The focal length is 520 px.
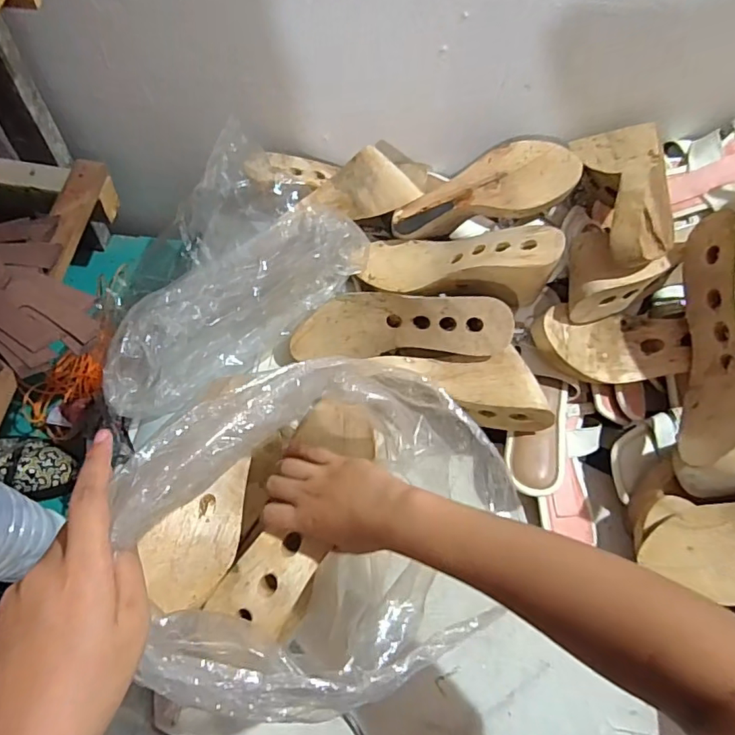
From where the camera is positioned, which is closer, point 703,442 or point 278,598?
point 278,598

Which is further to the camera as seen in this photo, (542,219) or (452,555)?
(542,219)

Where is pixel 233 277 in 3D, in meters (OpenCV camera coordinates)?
(-0.151, -0.098, 0.553)

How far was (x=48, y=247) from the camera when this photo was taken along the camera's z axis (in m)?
0.562

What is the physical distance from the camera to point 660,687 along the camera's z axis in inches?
11.07

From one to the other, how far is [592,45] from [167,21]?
453 mm

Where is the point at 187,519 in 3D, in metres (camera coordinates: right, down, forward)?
(-0.162, 0.134, 0.436)

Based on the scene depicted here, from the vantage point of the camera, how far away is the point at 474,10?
53.2 centimetres

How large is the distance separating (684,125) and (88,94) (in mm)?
713

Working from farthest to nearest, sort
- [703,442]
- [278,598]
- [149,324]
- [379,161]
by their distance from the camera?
[379,161] → [149,324] → [703,442] → [278,598]

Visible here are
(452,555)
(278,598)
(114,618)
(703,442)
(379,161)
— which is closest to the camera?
(114,618)

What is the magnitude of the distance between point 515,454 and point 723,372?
18.9cm

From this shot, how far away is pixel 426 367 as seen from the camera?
1.802ft

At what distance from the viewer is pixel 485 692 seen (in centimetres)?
48.2

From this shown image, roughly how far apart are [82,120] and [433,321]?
56.2 cm

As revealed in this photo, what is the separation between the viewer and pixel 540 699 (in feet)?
1.591

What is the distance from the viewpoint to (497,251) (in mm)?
563

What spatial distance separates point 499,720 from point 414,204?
1.725 ft

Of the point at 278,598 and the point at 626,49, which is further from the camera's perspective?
the point at 626,49

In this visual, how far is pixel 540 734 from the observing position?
0.473 metres

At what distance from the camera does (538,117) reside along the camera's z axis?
0.636 m

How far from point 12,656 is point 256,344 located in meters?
0.405

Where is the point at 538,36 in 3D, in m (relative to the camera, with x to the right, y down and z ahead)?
(0.167, -0.335, 0.558)
